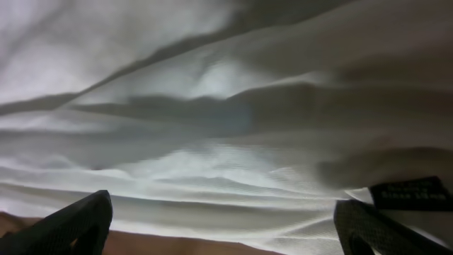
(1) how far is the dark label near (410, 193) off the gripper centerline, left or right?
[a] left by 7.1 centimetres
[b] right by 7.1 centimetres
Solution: b
